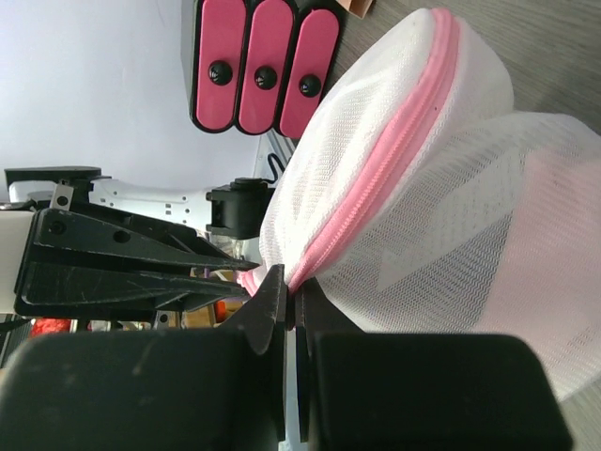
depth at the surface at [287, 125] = 21.2 in
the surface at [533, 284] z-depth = 5.9 in
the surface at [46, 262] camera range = 7.7 in
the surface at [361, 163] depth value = 4.5 in
